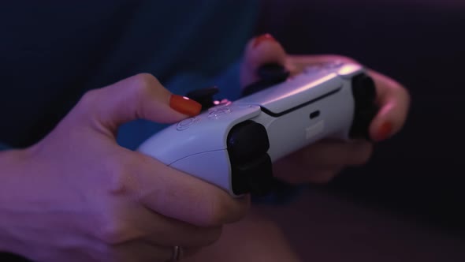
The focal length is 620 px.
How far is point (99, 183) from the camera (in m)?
0.338
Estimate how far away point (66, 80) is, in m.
0.430
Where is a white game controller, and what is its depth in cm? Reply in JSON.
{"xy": [268, 128], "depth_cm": 35.5}
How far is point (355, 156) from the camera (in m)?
0.478
